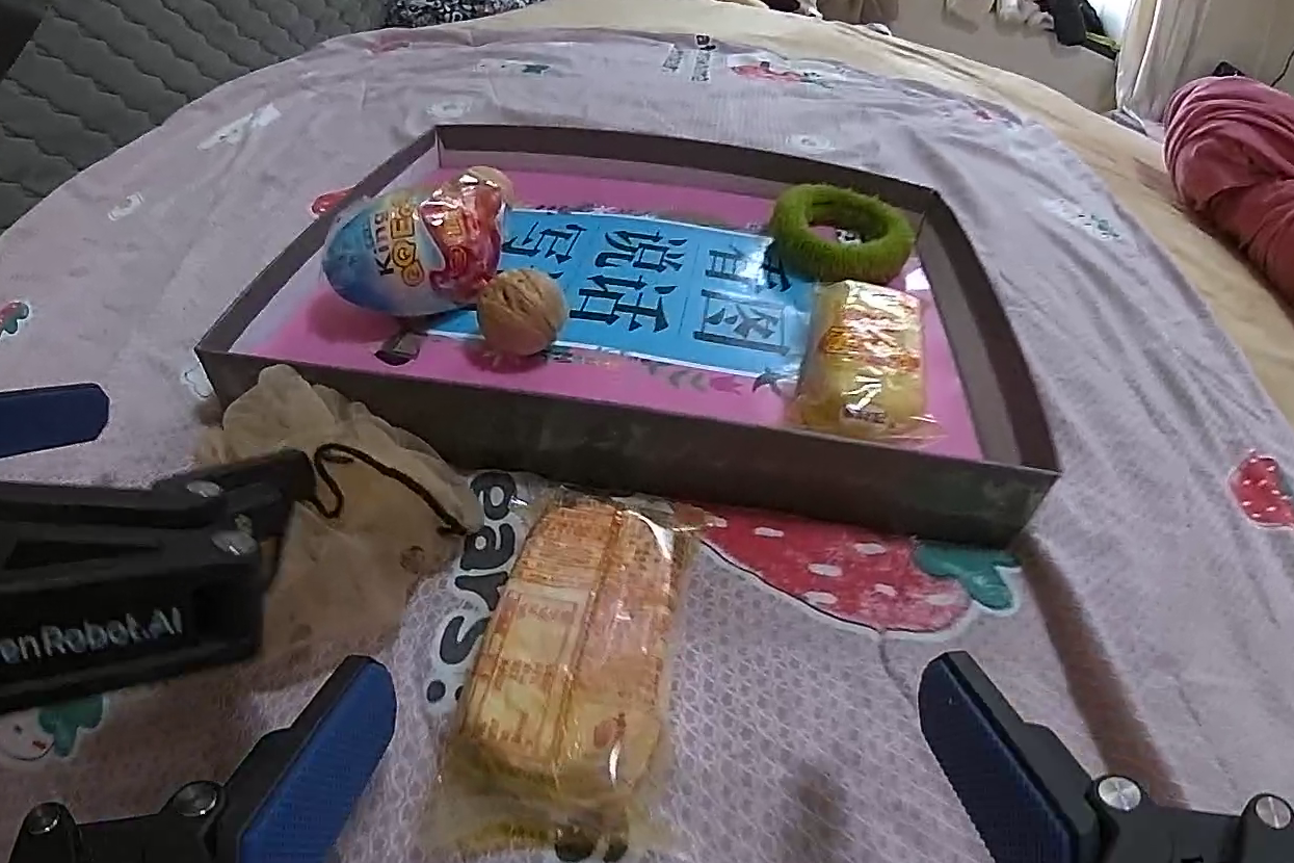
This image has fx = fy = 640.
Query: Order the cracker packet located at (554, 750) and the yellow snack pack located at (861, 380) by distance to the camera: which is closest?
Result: The closer one is the cracker packet.
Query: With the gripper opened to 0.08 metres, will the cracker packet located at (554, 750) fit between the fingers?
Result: yes
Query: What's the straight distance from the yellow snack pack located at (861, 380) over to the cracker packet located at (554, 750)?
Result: About 14.4 centimetres, straight-line.
